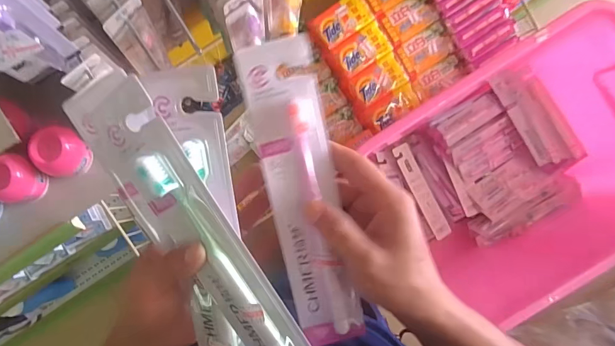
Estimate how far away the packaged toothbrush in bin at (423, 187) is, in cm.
89.1
